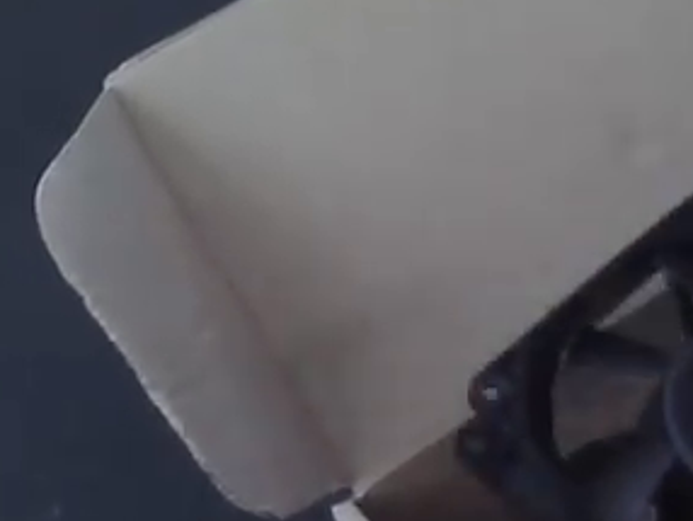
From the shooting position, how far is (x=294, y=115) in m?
0.348

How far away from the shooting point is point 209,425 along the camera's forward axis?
0.271m

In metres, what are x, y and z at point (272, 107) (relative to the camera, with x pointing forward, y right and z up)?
(0.348, -0.020, 0.040)

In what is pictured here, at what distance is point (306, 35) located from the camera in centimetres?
35.2

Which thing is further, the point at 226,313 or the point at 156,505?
the point at 156,505

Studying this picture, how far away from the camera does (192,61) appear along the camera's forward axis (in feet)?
1.135

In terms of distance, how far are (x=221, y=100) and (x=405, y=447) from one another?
10.2cm

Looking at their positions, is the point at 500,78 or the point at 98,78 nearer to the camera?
the point at 500,78

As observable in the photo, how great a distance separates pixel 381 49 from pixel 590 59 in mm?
58

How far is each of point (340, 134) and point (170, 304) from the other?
0.080 m

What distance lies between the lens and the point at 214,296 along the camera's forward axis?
1.055 ft

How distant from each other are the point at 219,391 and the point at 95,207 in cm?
4.8

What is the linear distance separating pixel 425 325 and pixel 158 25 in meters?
0.317

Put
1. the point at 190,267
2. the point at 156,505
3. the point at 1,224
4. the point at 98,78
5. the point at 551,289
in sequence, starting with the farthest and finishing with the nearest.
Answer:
the point at 98,78 → the point at 1,224 → the point at 156,505 → the point at 551,289 → the point at 190,267

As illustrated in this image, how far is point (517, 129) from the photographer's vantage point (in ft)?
1.167

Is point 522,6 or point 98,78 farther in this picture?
point 98,78

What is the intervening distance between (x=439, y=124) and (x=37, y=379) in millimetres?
214

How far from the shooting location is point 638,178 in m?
0.357

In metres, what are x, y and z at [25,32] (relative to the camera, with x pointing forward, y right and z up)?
(0.630, -0.162, 0.115)

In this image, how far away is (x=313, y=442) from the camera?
12.62 inches

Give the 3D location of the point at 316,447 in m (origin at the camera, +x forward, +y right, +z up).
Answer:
(0.321, -0.008, -0.045)

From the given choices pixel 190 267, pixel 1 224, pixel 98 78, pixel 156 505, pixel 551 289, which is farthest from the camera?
pixel 98 78

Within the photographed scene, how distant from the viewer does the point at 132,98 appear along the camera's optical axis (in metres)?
0.343
